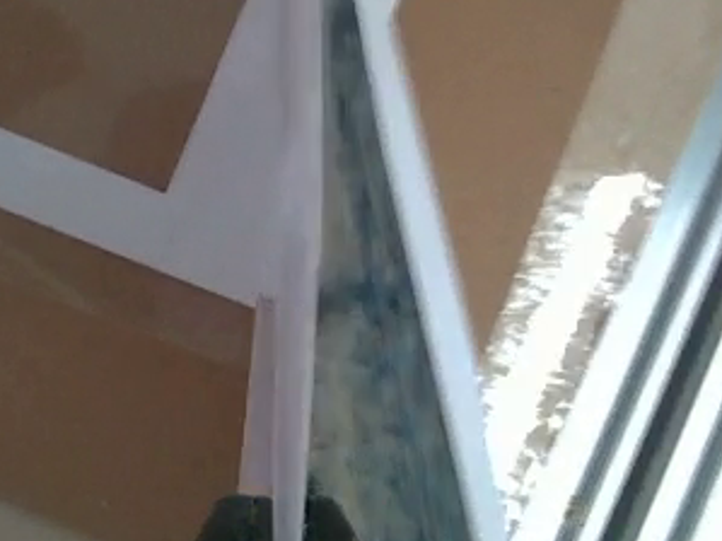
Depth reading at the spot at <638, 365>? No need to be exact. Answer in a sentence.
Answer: The distance from the camera to the spot at <638, 365> is 14 inches.
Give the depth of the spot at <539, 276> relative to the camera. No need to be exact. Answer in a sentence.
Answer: The z-distance from the camera to the spot at <539, 276> is 14 inches.
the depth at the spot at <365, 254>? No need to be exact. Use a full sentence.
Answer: The distance from the camera to the spot at <365, 254> comes out to 13 inches.
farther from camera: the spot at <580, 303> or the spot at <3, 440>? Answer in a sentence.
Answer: Of the spot at <580, 303> and the spot at <3, 440>, the more distant from the viewpoint is the spot at <580, 303>.
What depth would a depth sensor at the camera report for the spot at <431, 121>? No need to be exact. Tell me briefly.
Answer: The spot at <431, 121> sits 13 inches from the camera.
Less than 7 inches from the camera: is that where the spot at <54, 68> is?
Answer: Nope.
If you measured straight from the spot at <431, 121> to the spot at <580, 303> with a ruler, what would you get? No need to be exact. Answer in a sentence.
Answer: The spot at <431, 121> and the spot at <580, 303> sit about 3 inches from each other.
